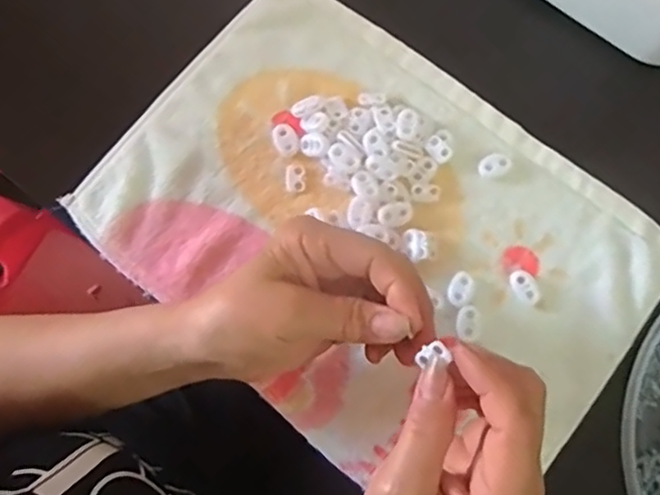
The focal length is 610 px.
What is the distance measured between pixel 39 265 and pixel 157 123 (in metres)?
0.534

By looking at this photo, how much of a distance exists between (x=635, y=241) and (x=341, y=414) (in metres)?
0.216

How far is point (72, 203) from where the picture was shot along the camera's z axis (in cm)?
39.9

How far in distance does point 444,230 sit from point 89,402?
0.777 feet

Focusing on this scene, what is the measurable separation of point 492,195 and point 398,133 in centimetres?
7.3

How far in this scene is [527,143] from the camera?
15.95 inches

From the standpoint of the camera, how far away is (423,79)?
415 mm

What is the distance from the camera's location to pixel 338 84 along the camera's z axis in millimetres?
415

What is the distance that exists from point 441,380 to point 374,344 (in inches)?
1.67

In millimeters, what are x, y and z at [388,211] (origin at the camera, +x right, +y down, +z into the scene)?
(37, -23, 385)

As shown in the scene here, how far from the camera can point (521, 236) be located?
0.392 meters

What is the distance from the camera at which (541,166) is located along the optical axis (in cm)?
40.3

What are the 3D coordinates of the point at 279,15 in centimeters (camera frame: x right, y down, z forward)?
(-3.5, -16.1, 42.3)

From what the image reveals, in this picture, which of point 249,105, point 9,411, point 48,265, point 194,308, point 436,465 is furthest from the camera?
point 48,265

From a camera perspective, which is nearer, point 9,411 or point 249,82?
point 9,411

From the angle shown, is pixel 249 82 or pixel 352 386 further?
pixel 249 82

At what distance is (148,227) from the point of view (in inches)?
15.58

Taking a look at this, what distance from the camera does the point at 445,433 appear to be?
0.905 ft

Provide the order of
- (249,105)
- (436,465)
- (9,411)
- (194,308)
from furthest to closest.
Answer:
(249,105) > (9,411) > (194,308) > (436,465)

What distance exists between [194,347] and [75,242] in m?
0.629

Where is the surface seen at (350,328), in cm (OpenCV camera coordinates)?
(1.0, 3.9, 29.7)

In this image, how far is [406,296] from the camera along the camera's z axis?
11.65 inches

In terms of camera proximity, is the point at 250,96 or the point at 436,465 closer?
the point at 436,465
